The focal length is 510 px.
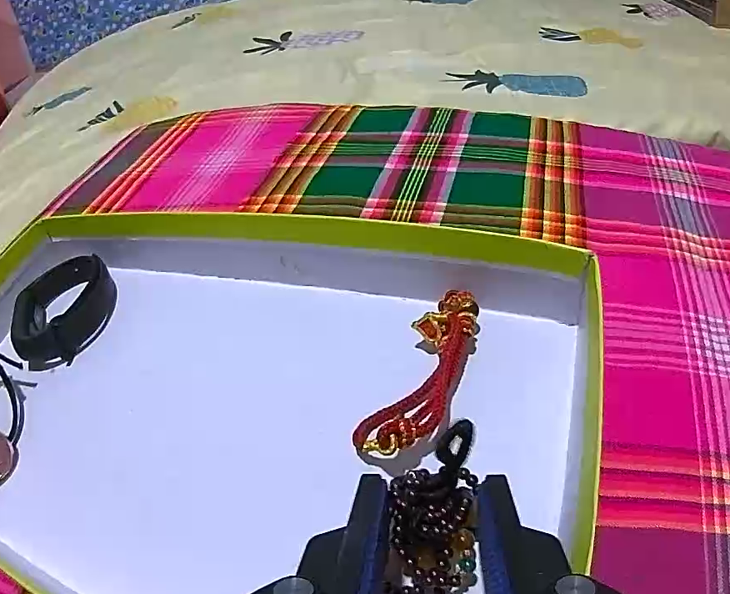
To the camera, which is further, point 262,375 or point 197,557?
point 262,375

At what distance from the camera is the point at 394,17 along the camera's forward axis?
86.0 cm

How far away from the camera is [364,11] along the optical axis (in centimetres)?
93.0

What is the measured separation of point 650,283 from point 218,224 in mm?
181

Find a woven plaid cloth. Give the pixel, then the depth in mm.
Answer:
(724,304), 177 mm

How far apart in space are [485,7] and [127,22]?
0.935 m

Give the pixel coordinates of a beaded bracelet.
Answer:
[433, 530]

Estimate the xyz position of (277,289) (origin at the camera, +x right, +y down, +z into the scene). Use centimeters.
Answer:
(-3.6, -0.3, 21.1)

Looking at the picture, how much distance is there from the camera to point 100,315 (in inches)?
8.31

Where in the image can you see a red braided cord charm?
[448,370]

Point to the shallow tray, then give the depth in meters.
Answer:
(283,229), 0.199 meters

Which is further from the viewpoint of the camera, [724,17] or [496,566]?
[724,17]

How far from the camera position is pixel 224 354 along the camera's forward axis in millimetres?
189

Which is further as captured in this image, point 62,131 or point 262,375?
point 62,131

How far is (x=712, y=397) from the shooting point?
146 mm

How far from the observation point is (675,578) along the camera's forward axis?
4.18 inches

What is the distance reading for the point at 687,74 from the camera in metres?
0.588

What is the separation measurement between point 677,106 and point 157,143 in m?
0.546

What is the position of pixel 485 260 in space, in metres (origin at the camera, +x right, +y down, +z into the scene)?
(0.042, -0.013, 0.176)

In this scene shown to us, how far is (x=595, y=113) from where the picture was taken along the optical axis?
478 millimetres

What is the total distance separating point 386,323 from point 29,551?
16.0 cm
